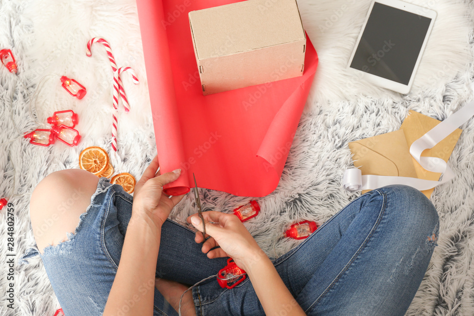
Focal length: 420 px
Prompt: Give me the range from the camera to the red striped candy cane @ x=116, y=100. I need it in inches. Just the number.
Response: 29.9

Prompt: what is the distance from camera to the dried orange slice @ x=94, y=160 minus the distance to the scissors @ x=199, y=208
I need it in inches. Just the number.
Response: 5.7

Prompt: Is the point at x=294, y=157 nearer than 40 inches to the camera or not? Write 1 for yes and 0 for no.
Response: 1

Prompt: What's the range from the camera to the point at x=450, y=225 in inches? Just the number.
Response: 27.4

Prompt: How much distance separates the camera from the point at x=312, y=224 in inches? Just the number.
Response: 27.4

Prompt: Estimate the true distance between the scissors @ x=199, y=208 and the red striped candy cane @ x=116, y=100. I need it in inches. Just the number.
Response: 11.6

